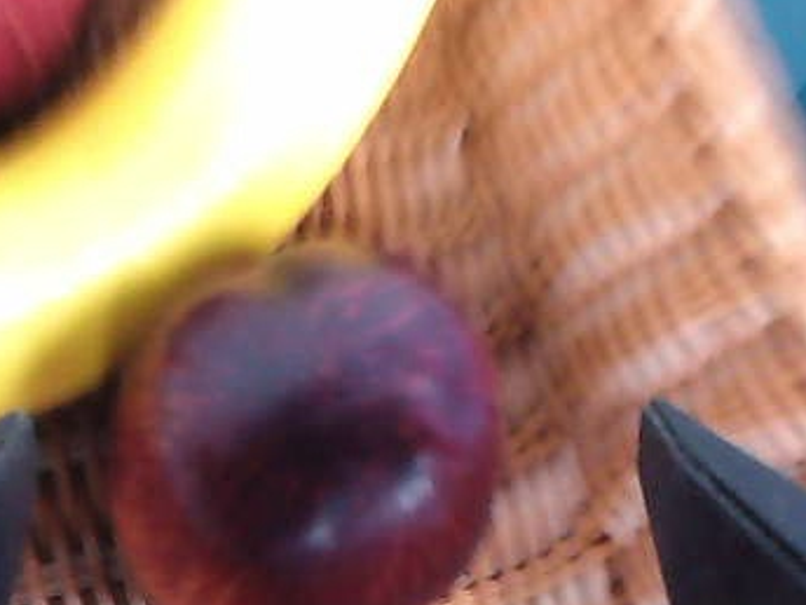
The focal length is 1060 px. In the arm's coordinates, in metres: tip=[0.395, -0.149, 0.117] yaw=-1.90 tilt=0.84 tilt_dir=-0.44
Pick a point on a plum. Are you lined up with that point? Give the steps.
Plum: pixel (303, 449)
Where the gripper would land if lowered straight down: (331, 473)
Gap right in the picture ≈ -0.004 m
Gap up in the picture ≈ 0.003 m
Picture right, in the arm's axes = (cos(yaw), sin(yaw)) = (cos(-1.90), sin(-1.90)) = (-0.323, -0.946)
Picture up, in the arm's axes = (-sin(yaw), cos(yaw)) = (0.946, -0.323)
Move = gap right · picture right + gap up · picture up = -0.004 · (-0.323, -0.946) + 0.003 · (0.946, -0.323) = (0.004, 0.003) m
New position = tip + move = (0.395, -0.149) + (0.004, 0.003) = (0.399, -0.146) m
Distance to move = √(0.004² + 0.003²) = 0.005 m
Lined up (within 0.02 m)? 0.005 < 0.02, so yes
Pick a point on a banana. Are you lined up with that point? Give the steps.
Banana: pixel (207, 62)
Where the gripper would land if lowered straight down: (331, 473)
Gap right in the picture ≈ -0.020 m
Gap up in the picture ≈ 0.072 m
Picture right, in the arm's axes = (cos(yaw), sin(yaw)) = (cos(-1.90), sin(-1.90)) = (-0.323, -0.946)
Picture up, in the arm's axes = (-sin(yaw), cos(yaw)) = (0.946, -0.323)
Move = gap right · picture right + gap up · picture up = -0.020 · (-0.323, -0.946) + 0.072 · (0.946, -0.323) = (0.075, -0.004) m
New position = tip + move = (0.395, -0.149) + (0.075, -0.004) = (0.470, -0.153) m
Distance to move = √(0.075² + (-0.004)²) = 0.075 m
Lined up (within 0.02 m)? 0.075 ≥ 0.02, so no
